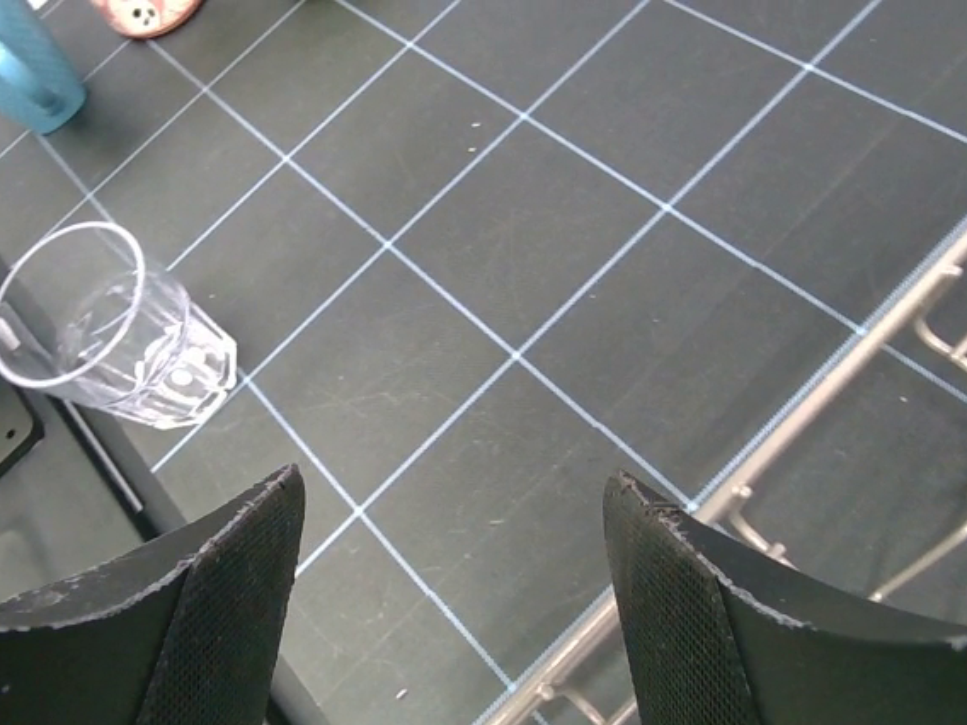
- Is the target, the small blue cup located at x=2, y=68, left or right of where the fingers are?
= left
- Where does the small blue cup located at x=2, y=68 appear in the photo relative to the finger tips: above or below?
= above
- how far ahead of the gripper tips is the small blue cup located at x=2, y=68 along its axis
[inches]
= 13.3
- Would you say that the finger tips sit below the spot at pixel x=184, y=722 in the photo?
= no
